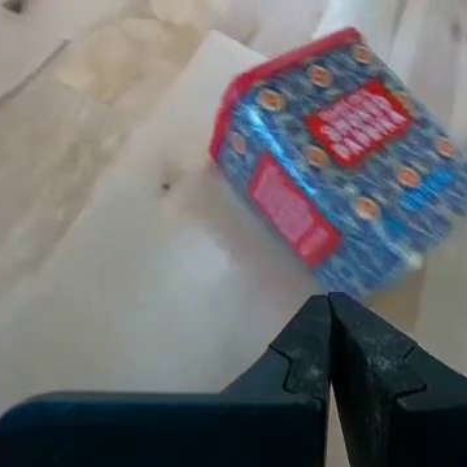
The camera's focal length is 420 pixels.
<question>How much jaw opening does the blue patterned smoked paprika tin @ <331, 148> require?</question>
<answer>7.8 centimeters</answer>
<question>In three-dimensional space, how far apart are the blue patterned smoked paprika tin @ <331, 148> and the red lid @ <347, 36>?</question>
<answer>5.1 centimeters</answer>
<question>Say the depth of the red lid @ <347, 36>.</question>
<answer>15.3 centimeters</answer>
